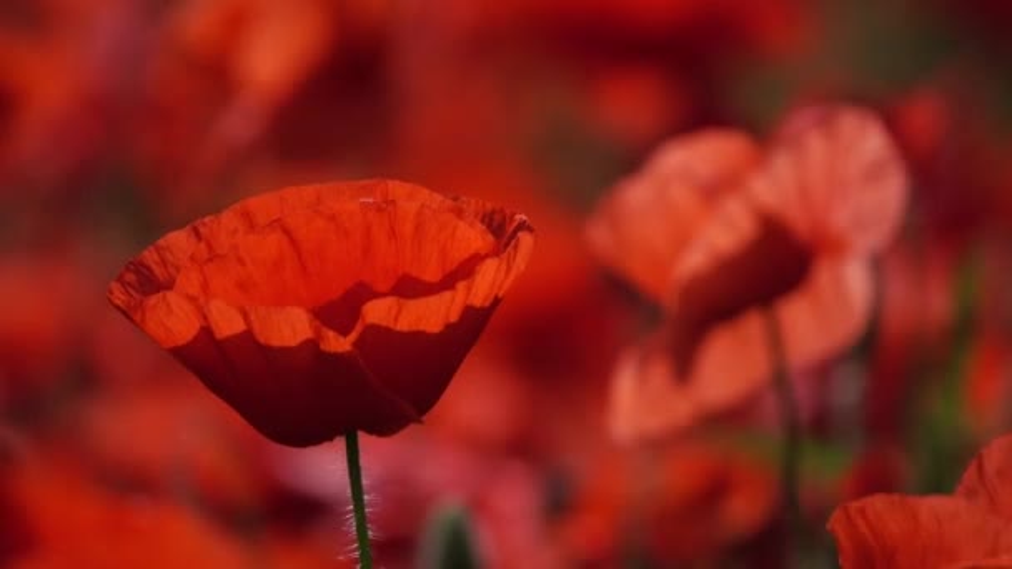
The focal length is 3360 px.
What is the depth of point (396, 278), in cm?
48.4
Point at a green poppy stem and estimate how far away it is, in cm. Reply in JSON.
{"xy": [788, 430], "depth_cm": 62.7}
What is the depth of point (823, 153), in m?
0.610
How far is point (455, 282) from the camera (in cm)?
48.2
